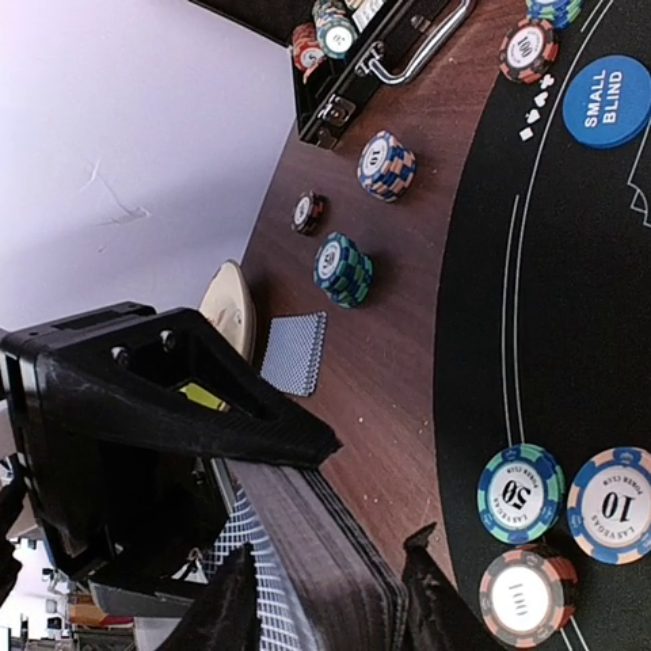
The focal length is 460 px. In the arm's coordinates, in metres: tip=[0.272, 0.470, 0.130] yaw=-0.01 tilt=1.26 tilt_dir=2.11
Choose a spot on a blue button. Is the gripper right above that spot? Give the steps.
Blue button: at (609, 101)
Spot straight below the gripper: (575, 541)
Offset right in the picture ≈ 0.083 m
Offset up in the picture ≈ 0.162 m
Picture right, in the arm's axes = (cos(yaw), sin(yaw)) = (cos(-0.01), sin(-0.01)) = (1.000, -0.010)
Picture up, in the arm's axes = (-sin(yaw), cos(yaw)) = (0.010, 1.000)
Move = offset right · picture right + offset up · picture up = 0.083 · (1.000, -0.010) + 0.162 · (0.010, 1.000) = (0.085, 0.161) m
Goal = tip + move = (0.272, 0.470) + (0.085, 0.161) = (0.357, 0.631) m
Length of the move = √(0.085² + 0.161²) = 0.182 m
Lined up (within 0.02 m)? 0.182 ≥ 0.02, so no
